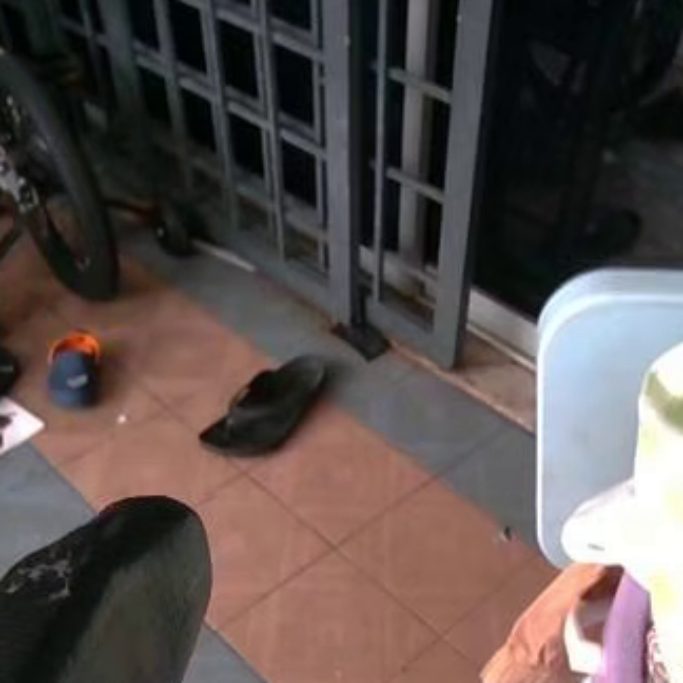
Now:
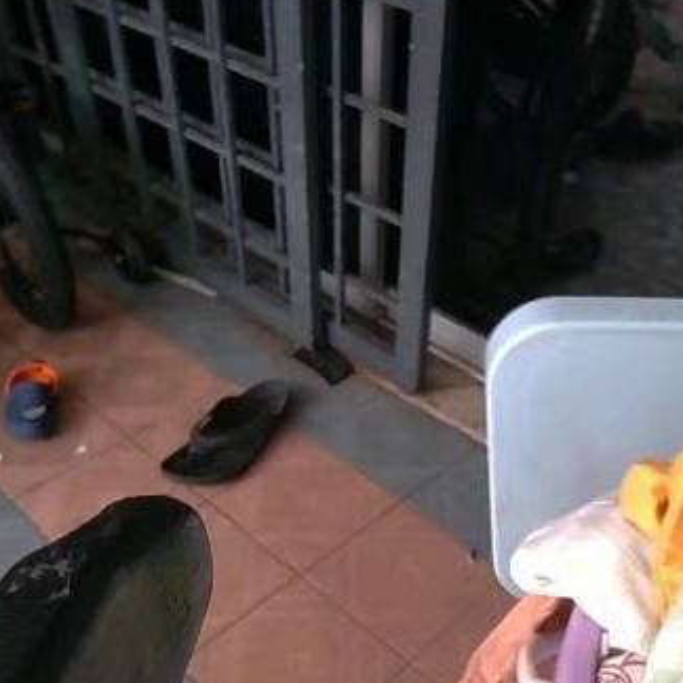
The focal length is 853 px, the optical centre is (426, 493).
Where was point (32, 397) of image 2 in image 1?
[75, 366]
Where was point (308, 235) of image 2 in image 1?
[349, 210]
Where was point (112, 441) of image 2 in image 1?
[152, 412]
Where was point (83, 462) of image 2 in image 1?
[123, 432]
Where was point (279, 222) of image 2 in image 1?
[320, 197]
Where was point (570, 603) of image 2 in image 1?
[618, 570]
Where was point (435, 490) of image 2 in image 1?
[469, 466]
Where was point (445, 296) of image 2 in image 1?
[484, 273]
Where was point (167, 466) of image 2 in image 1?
[205, 438]
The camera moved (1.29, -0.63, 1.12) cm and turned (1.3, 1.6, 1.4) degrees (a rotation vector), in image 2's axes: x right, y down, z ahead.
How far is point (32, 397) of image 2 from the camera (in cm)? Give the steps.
In image 1: (75, 366)
Lens distortion: small
With the camera's turn undone = (75, 366) rotated by (-1.3, -1.6, -1.4) degrees = (45, 393)
Disparity in x = 45 - 32 = 13 px
Pixels from centre = 45 - 426 = -381 px
Depth = (focal length · move right - pixels from centre · move ahead) / disparity = (853 · 1.29 - (-381) · 1.12) / 13 = (1100.37 - (-426.72)) / 13 = 1527.09 / 13 = 117.5 cm
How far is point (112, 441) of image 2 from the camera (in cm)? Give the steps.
In image 1: (152, 412)
Lens distortion: small
With the camera's turn undone = (152, 412) rotated by (-1.3, -1.6, -1.4) degrees = (124, 438)
Disparity in x = 124 - 112 = 12 px
Pixels from centre = 124 - 426 = -302 px
Depth = (focal length · move right - pixels from centre · move ahead) / disparity = (853 · 1.29 - (-302) · 1.12) / 12 = (1100.37 - (-338.24)) / 12 = 1438.61 / 12 = 119.9 cm
